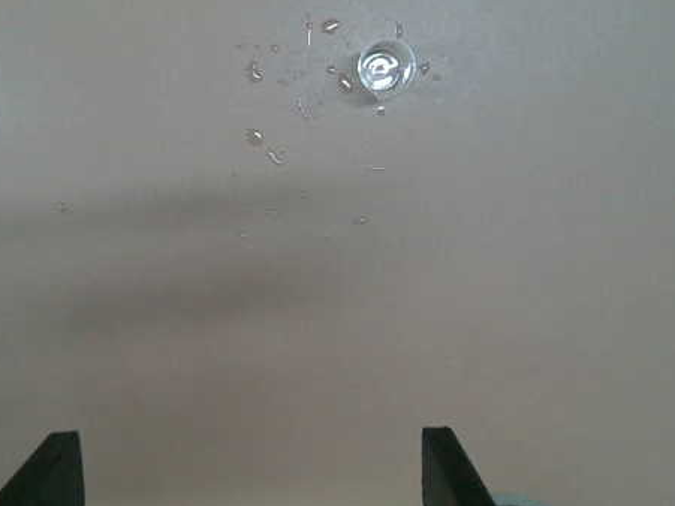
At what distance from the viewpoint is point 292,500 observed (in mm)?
685

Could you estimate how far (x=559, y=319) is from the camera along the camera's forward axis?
2.084 feet

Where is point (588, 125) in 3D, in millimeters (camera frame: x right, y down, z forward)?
(247, -127, 584)

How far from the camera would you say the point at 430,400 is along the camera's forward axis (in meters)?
0.656

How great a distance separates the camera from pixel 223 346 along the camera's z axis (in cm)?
63.3

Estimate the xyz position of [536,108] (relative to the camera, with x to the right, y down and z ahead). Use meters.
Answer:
(0.195, -0.142, 0.578)

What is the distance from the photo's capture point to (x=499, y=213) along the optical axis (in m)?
0.604

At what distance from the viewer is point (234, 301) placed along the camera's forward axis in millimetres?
620

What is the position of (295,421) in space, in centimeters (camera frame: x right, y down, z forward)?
(-4.8, 18.9, 65.9)

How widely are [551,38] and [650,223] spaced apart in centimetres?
21.5

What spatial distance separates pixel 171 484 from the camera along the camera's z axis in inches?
26.61

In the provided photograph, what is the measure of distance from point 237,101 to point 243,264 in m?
0.169

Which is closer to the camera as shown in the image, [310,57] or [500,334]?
[310,57]

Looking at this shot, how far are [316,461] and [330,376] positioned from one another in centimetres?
10.8

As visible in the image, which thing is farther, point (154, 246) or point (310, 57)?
point (154, 246)

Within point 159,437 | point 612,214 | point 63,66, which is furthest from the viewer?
point 159,437

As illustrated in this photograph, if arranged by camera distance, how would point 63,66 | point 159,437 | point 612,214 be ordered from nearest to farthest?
point 63,66 → point 612,214 → point 159,437

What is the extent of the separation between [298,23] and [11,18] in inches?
11.29

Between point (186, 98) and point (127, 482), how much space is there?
0.451 m

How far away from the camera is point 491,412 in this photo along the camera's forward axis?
66.1 centimetres

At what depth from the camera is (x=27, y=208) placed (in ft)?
1.929

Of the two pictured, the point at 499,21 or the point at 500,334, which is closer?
the point at 499,21

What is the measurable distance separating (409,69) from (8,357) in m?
0.537
